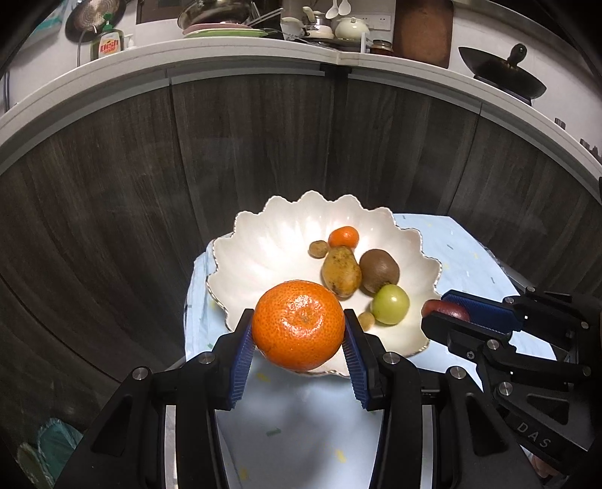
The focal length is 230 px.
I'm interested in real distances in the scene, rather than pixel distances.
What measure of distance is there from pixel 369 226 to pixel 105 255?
0.445m

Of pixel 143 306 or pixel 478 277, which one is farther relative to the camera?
pixel 143 306

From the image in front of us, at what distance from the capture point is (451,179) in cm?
44.1

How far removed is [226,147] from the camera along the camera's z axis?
1.282 feet

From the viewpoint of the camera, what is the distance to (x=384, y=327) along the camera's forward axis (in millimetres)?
259

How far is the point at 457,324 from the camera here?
9.8 cm

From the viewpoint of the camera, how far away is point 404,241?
315mm

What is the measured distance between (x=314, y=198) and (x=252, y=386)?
282 mm

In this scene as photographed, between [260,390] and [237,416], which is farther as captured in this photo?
[260,390]

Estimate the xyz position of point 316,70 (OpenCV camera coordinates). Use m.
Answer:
(0.047, -0.455, 0.429)

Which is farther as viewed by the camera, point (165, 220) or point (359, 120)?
point (359, 120)

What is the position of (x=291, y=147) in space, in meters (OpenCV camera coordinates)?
(-0.015, -0.267, 0.526)

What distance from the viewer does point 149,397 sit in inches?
2.15

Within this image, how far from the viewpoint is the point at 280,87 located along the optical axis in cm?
39.6

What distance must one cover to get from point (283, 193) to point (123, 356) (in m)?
0.587

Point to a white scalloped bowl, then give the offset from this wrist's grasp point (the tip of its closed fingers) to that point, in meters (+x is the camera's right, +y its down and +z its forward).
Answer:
(263, 245), offset (-0.049, -0.050, 0.197)

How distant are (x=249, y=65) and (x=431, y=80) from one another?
0.378m

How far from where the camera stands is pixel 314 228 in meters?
0.366
